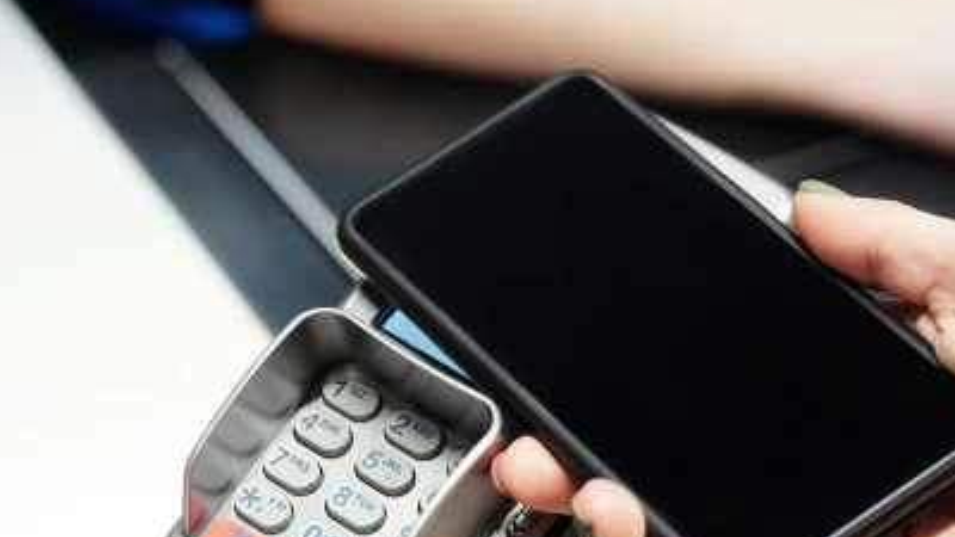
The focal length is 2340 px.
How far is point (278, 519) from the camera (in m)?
0.556
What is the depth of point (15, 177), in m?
0.868
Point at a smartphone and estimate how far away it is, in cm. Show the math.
Pixel: (669, 340)
Endpoints: (426, 163), (917, 511)
Span in the image = √((917 − 426)² + (511 − 163)²) = 602 px
True span ≈ 14.5 cm
Depth = focal length × true span ÷ span in the image = 2340 × 14.5 ÷ 602 = 56.4 cm
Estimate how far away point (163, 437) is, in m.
0.785
